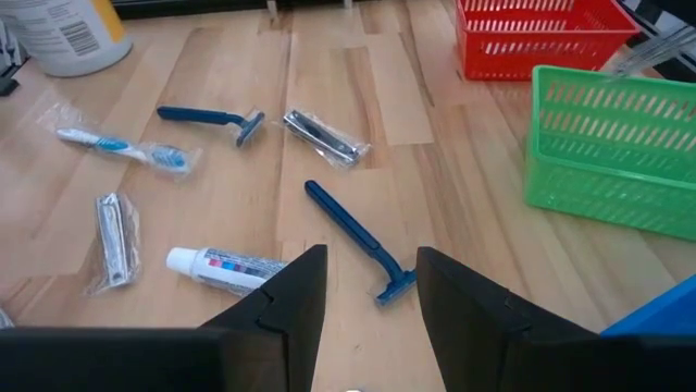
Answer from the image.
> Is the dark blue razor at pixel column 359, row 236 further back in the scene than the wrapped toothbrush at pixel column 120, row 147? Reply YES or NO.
NO
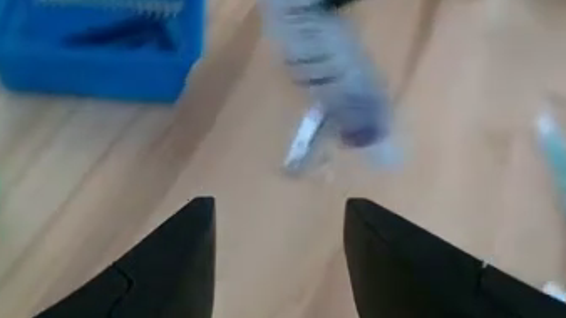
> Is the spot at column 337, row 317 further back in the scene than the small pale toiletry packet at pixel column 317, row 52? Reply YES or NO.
YES
